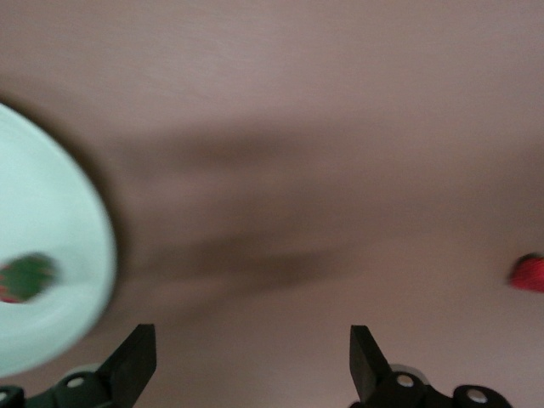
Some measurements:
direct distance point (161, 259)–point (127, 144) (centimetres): 9
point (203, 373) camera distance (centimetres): 28
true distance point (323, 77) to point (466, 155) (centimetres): 13
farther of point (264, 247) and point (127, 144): point (264, 247)
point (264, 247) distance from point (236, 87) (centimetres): 12
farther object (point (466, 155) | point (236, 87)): point (466, 155)
